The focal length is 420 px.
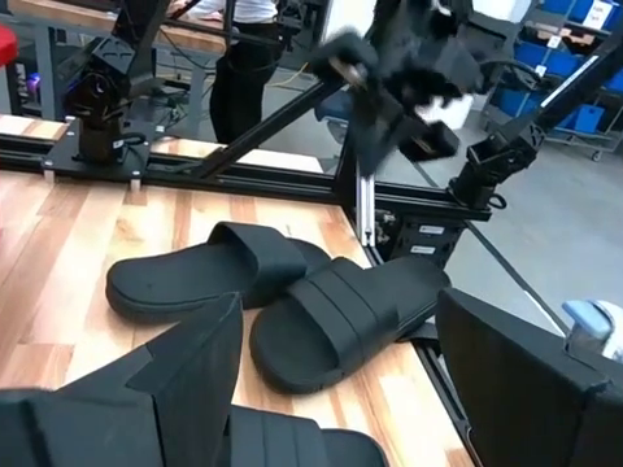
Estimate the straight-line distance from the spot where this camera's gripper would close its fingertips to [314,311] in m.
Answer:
0.283

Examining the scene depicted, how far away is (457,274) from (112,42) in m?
2.111

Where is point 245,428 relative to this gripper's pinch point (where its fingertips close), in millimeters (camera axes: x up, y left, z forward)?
(-100, 49, 146)

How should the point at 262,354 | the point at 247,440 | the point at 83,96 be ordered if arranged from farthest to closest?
the point at 83,96, the point at 262,354, the point at 247,440

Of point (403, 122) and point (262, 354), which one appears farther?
point (403, 122)

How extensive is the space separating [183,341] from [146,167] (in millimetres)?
574

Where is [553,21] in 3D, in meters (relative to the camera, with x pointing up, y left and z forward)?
(2.259, -2.574, 4.486)

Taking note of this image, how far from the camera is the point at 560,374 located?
0.063m

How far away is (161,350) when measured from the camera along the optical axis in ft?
0.233

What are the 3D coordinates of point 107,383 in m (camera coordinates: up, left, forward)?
(-0.022, 0.030, 0.060)

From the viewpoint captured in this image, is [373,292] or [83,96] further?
[83,96]

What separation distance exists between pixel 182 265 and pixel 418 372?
26.1 cm

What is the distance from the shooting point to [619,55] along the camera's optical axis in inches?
21.66

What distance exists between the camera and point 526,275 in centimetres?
246.2

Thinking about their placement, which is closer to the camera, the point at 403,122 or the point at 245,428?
the point at 245,428

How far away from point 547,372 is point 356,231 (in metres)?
0.562

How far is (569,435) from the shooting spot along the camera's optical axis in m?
0.061

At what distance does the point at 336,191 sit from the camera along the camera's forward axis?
682mm

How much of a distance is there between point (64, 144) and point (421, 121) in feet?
1.611

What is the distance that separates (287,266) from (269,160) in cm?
38.0

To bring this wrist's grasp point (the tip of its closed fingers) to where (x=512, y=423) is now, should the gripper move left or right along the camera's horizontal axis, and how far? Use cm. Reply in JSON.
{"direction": "right", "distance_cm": 2.7}

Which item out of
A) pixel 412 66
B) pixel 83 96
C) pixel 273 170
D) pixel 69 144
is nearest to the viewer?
pixel 412 66

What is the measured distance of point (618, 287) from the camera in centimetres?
261.4

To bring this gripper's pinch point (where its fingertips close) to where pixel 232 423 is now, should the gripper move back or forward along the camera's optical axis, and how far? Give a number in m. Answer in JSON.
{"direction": "forward", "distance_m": 0.144}

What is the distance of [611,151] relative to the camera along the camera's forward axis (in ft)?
17.889

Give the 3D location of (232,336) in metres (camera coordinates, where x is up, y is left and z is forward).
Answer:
(-0.023, 0.017, 0.093)

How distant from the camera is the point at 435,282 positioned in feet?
1.657
